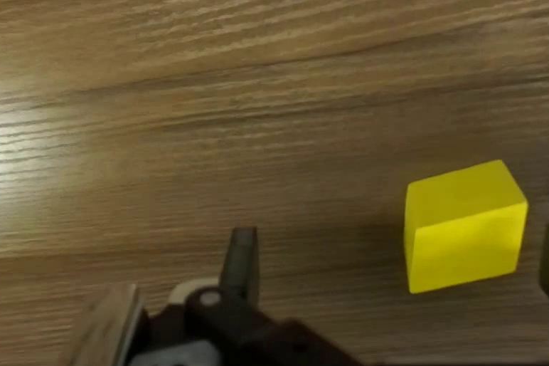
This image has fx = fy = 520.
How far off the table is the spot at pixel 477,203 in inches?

~0.7 in.

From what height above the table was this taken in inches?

~8.9 in.

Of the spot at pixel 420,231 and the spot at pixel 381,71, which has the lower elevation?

The spot at pixel 381,71.

